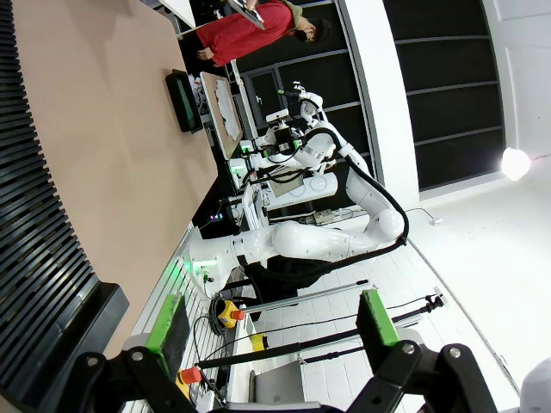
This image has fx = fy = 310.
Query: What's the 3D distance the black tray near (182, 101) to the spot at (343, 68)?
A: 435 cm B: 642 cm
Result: A
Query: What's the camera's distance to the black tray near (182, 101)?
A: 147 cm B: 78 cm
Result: B
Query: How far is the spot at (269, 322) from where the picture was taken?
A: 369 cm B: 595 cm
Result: A
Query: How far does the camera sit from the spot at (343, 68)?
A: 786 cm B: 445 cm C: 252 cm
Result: B
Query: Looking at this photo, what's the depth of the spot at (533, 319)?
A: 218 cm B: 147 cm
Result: A
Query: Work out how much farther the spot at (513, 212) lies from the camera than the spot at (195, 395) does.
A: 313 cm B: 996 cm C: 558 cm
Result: A
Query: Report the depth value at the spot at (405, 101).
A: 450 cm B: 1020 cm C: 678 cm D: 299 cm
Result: A
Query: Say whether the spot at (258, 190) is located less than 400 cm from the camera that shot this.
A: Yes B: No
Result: A
